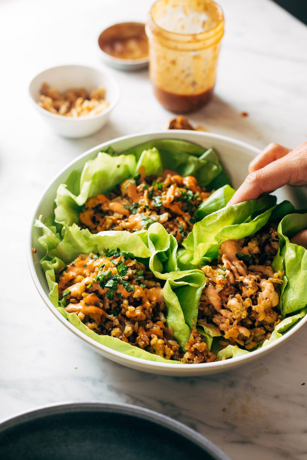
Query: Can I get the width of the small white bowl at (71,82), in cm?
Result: about 8.7 centimeters
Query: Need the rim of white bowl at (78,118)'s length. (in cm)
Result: about 8.8 centimeters
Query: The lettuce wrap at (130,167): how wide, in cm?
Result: about 8.3 centimeters
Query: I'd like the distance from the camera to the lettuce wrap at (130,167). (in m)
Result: about 0.494 meters
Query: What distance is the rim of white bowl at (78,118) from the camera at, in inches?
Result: about 21.3 inches
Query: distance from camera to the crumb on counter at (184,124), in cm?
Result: about 54.8 centimeters
